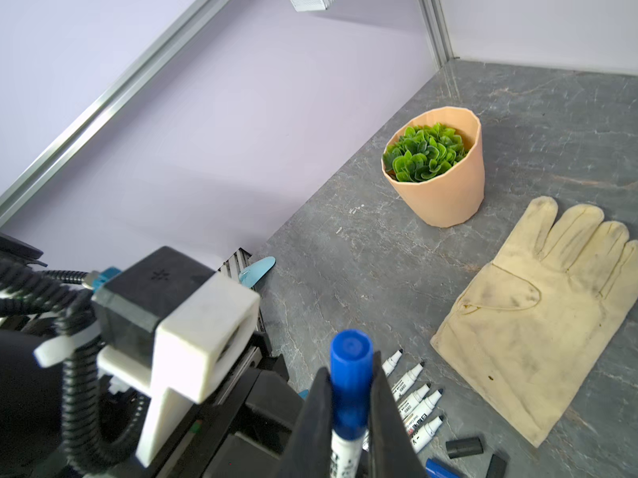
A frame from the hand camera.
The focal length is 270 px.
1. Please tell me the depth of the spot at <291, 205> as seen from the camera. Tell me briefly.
Depth: 727 mm.
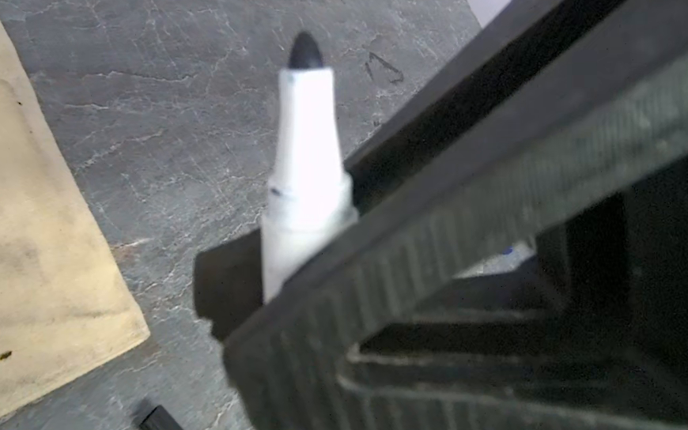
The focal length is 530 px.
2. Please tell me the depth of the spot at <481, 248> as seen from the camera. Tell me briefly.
Depth: 63 mm.
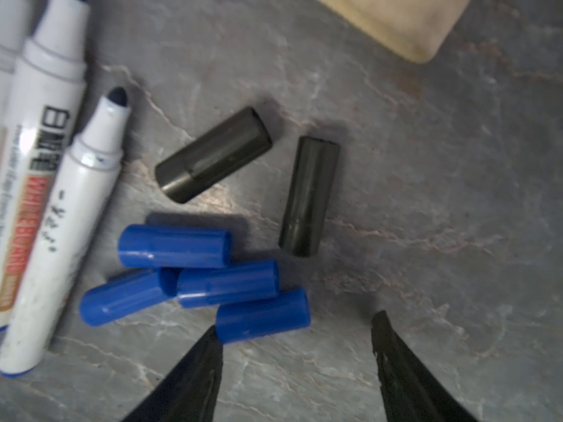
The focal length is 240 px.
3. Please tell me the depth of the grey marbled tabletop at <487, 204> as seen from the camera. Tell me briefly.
Depth: 76 mm.
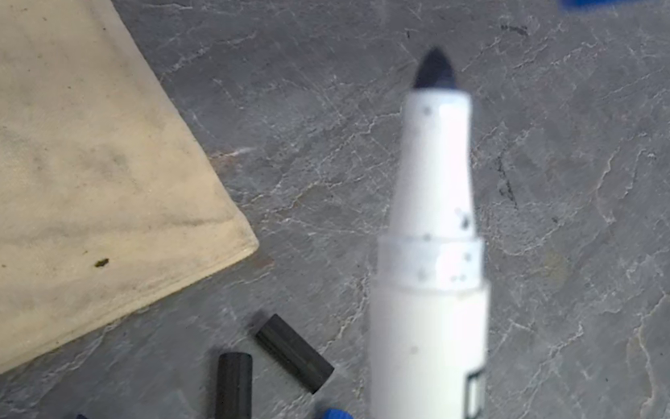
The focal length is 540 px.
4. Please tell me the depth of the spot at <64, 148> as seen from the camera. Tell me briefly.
Depth: 237 mm.
